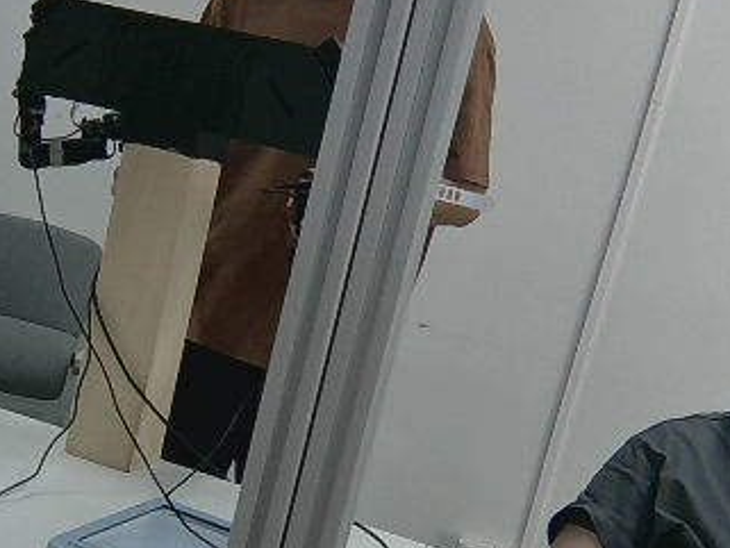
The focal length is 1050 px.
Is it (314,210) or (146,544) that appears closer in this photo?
(314,210)

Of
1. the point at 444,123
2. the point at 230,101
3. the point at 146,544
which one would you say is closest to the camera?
the point at 444,123

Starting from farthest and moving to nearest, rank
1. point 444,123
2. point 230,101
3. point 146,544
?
point 230,101
point 146,544
point 444,123

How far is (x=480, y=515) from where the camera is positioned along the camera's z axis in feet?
8.139

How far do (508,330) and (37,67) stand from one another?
56.63 inches

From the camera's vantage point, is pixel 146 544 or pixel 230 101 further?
pixel 230 101

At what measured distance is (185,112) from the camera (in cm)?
123.5

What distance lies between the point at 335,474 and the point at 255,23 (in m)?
1.318

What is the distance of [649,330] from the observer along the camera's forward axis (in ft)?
7.875

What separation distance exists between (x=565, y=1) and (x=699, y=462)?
4.077 feet

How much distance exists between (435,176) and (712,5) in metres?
2.010

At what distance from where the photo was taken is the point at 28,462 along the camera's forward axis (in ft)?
3.978

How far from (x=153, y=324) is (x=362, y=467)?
0.746 metres

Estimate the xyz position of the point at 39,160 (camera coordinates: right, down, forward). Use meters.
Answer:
(-0.406, -0.142, 1.305)

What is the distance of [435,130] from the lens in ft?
1.767

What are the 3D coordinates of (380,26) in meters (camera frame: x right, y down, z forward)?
(0.007, -0.123, 0.541)

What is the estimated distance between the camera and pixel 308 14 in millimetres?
1728

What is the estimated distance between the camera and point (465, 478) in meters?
2.486

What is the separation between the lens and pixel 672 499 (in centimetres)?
148.9

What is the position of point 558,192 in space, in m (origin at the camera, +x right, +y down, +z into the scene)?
(0.431, -0.181, 2.430)

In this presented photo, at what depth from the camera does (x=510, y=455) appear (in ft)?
8.088

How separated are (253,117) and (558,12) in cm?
138.0
